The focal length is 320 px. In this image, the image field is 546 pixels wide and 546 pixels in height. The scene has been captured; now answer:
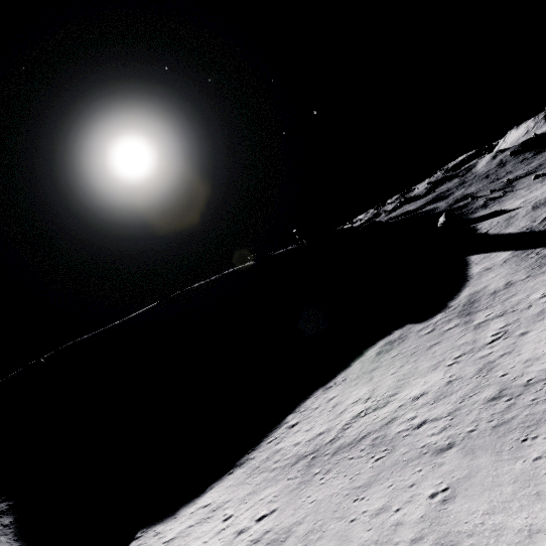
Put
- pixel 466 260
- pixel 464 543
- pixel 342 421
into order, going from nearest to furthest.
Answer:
pixel 464 543 → pixel 342 421 → pixel 466 260

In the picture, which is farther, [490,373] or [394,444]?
[490,373]

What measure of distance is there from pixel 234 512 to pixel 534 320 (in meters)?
22.5

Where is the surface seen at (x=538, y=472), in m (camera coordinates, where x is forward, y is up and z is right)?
(10.09, -6.47, 8.54)

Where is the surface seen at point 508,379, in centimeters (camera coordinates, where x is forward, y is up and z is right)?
(1598, -540, 1182)

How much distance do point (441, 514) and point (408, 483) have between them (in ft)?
7.59

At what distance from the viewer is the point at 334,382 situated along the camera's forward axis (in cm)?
2934

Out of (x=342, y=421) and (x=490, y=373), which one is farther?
(x=342, y=421)

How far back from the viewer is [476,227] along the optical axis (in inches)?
2150

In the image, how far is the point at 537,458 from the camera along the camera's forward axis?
34.8 feet

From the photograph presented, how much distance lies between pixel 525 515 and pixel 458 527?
6.21ft

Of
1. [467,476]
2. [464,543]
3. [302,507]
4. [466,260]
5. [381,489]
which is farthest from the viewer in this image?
[466,260]

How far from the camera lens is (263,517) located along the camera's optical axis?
54.2 ft

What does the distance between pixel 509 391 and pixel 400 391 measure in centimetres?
697

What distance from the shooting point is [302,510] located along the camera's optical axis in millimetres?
15017

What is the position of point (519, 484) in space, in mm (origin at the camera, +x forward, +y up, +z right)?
(10058, -6814, 7908)

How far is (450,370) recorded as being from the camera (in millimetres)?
20134

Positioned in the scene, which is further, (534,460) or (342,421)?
(342,421)

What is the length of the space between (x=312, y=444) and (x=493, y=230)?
44.0 m

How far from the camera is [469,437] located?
13.3m

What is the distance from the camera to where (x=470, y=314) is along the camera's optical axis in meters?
27.7

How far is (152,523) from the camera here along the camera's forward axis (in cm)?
2330

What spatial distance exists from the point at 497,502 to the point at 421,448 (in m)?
4.57
